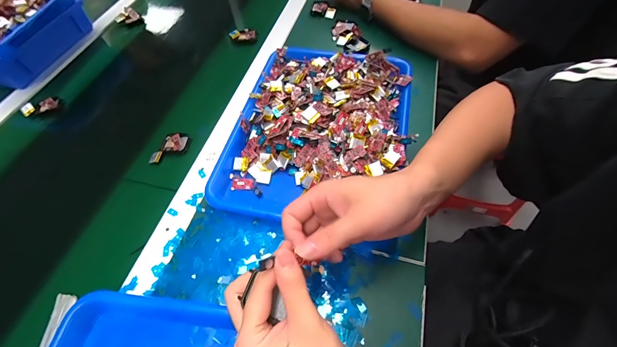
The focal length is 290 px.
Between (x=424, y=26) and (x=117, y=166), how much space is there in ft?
3.12

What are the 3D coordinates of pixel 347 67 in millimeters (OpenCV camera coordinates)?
(67, -180, 496)

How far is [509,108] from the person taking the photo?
0.31 m

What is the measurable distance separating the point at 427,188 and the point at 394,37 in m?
0.43

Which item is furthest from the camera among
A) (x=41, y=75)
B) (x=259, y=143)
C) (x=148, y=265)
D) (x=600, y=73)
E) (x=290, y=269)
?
(x=41, y=75)

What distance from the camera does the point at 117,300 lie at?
0.31 meters

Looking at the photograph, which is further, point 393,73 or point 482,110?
point 393,73

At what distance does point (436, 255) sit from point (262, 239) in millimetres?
316

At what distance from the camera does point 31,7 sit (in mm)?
532

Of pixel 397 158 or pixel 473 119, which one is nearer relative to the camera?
pixel 473 119

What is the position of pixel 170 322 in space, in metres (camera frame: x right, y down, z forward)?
(-0.150, 0.162, 0.314)

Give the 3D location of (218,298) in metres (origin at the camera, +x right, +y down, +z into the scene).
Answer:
(-0.102, 0.141, 0.328)

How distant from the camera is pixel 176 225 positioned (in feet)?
1.26

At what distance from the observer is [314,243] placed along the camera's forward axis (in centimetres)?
23.5

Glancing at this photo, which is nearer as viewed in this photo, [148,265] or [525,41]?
[148,265]

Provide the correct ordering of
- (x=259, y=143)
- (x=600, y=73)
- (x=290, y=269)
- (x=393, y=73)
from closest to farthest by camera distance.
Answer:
(x=290, y=269)
(x=600, y=73)
(x=259, y=143)
(x=393, y=73)

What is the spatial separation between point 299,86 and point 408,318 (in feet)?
1.16

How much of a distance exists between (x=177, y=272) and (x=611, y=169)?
44.6 cm

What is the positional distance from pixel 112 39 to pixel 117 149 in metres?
0.38

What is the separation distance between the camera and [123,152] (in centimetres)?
96.7

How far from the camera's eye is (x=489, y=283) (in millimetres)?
409

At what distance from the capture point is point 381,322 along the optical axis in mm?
311

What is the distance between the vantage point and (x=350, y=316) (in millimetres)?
315
